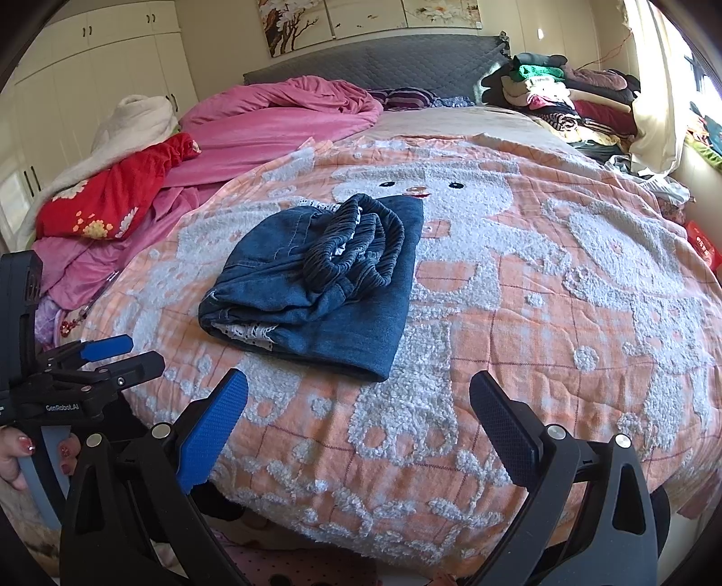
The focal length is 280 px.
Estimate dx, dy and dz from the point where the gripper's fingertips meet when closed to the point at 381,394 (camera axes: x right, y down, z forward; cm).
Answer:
(1.5, 3.3, 5.8)

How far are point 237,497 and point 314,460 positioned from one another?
0.353 feet

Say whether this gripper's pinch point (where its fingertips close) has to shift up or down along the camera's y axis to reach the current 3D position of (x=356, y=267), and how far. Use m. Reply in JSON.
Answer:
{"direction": "up", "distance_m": 0.058}

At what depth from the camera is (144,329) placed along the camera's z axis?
0.29 m

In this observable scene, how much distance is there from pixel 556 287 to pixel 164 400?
407mm

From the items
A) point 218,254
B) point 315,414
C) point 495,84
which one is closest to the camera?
point 315,414

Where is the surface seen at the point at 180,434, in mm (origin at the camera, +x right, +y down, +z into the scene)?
(-54, 42, 64)

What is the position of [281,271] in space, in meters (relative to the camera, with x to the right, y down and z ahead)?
(-0.061, -0.021, 0.217)

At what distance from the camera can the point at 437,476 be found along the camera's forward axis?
0.466 ft

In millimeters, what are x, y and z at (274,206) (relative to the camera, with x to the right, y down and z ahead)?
(-144, -155, 443)

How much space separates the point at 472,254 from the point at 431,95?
6.061 feet

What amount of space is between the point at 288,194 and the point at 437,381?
0.47 metres

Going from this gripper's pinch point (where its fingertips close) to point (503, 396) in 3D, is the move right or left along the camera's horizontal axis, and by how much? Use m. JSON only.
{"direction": "right", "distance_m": 0.051}

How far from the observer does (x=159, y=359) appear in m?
0.15

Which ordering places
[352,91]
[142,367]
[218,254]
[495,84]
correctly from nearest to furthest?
1. [142,367]
2. [218,254]
3. [352,91]
4. [495,84]

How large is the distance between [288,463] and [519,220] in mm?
373

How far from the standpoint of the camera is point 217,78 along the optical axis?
5.981ft

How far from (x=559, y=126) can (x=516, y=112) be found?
271 mm

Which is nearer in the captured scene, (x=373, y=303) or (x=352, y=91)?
(x=373, y=303)

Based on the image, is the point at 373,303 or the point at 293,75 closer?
the point at 373,303

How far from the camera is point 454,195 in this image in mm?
374

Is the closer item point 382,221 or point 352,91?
point 382,221

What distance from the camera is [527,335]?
18.6cm

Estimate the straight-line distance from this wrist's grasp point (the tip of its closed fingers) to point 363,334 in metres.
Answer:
0.07

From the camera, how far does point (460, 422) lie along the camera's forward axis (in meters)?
0.16

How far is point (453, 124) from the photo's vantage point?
88.6 cm

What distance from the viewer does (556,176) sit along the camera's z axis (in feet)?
1.22
